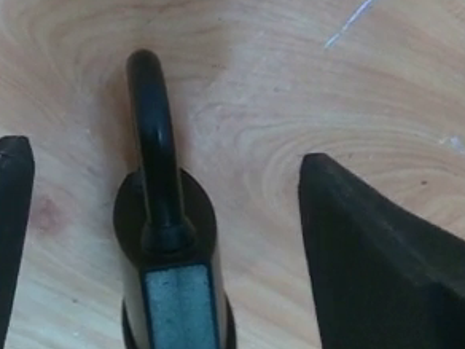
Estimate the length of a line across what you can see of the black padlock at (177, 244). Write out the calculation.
True span ≈ 2.1 cm
Edge pixels: (123, 253), (215, 238)
Apparent span = √((215 - 123)² + (253 - 238)²) = 93 px
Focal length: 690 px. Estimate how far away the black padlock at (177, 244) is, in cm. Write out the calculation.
Depth = focal length × true span / apparent span = 690 × 2.1 / 93 = 15.6 cm
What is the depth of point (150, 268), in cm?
14.9
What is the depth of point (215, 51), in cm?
18.8
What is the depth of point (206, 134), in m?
0.20
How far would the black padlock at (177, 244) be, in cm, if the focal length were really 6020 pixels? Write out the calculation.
Depth = focal length × true span / apparent span = 6020 × 2.1 / 93 = 135.9 cm
